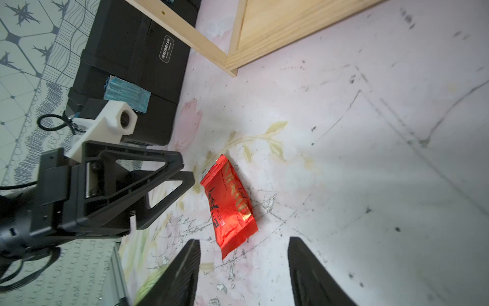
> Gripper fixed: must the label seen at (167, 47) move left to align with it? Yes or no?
no
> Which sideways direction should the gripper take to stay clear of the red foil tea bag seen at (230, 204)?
right
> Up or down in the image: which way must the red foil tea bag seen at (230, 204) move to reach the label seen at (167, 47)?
up
